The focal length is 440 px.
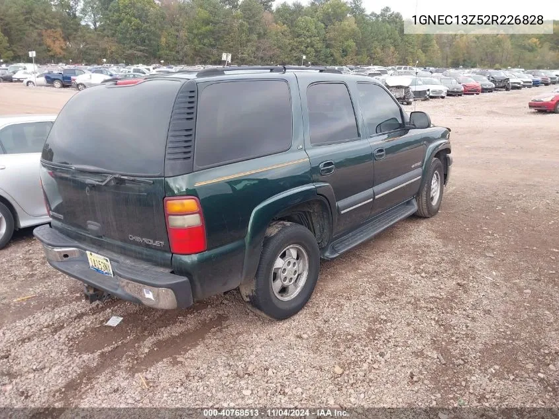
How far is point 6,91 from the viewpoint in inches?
1163

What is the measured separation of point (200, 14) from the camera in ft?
242

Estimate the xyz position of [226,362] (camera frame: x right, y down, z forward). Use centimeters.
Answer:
(-36, 106, 308)

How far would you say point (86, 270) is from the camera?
327cm

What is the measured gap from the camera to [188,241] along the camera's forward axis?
2.76 metres

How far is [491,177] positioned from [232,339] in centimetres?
690

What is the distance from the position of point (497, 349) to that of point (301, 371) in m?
1.42

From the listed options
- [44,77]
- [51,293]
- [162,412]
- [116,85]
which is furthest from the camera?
[44,77]

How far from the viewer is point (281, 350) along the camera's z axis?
3.20 metres

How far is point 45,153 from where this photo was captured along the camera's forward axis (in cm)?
355

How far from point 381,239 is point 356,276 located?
3.75 ft

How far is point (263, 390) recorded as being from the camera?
281cm

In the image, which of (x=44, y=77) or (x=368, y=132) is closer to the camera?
(x=368, y=132)

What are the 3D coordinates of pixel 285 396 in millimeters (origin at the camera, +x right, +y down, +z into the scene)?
(39, 1161, 2756)

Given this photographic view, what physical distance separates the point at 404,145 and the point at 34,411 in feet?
13.4

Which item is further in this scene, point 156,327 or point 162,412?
point 156,327

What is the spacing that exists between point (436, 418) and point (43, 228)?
3258 mm

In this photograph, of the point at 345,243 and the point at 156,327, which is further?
the point at 345,243

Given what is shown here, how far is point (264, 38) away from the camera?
251 ft

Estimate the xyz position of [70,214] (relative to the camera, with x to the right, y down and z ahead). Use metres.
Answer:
(-1.58, 0.04, 3.36)

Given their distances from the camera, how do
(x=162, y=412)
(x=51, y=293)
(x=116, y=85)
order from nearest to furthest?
1. (x=162, y=412)
2. (x=116, y=85)
3. (x=51, y=293)

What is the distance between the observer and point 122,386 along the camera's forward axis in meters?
2.84

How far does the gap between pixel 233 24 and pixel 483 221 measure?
73.6 m
